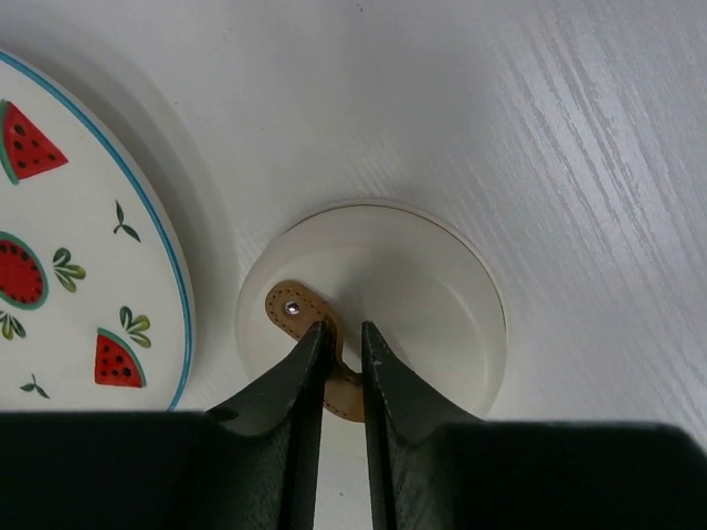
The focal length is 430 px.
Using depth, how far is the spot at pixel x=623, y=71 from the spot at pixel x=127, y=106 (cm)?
17.6 cm
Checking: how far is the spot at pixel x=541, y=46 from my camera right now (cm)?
13.0 cm
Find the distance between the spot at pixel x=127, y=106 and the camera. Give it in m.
0.171 m
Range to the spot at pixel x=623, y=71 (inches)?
5.0 in
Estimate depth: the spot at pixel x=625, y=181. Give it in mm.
137 mm
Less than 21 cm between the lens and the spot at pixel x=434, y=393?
yes
